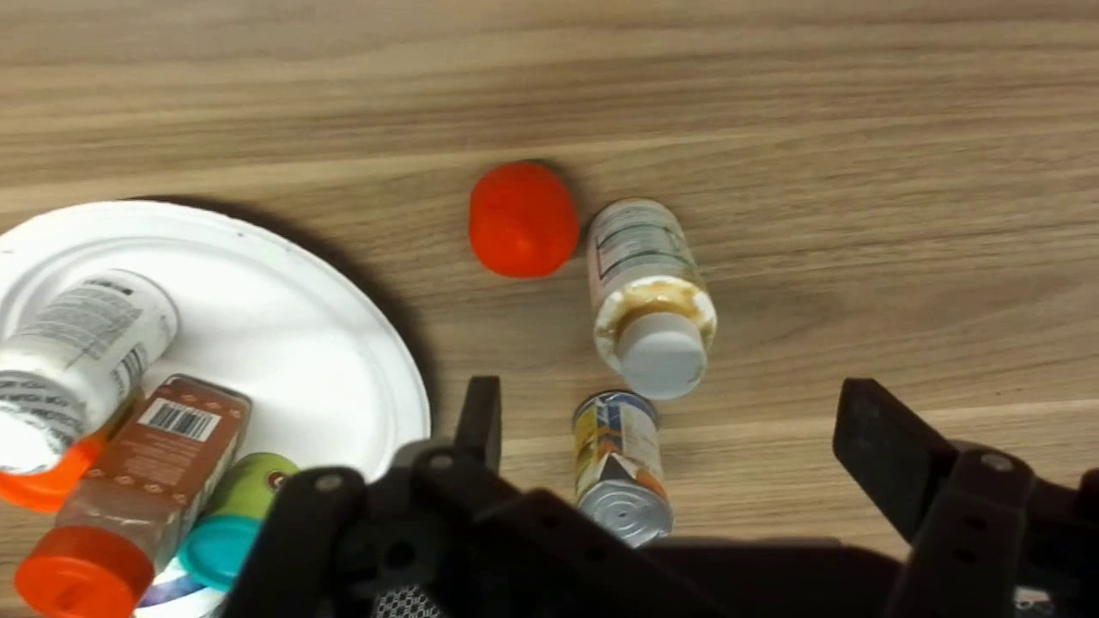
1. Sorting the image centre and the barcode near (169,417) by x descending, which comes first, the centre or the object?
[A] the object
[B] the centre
B
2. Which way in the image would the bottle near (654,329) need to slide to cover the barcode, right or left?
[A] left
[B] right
A
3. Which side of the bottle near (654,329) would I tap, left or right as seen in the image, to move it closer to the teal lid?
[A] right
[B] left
A
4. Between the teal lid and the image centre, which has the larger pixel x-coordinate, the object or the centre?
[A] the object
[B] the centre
B
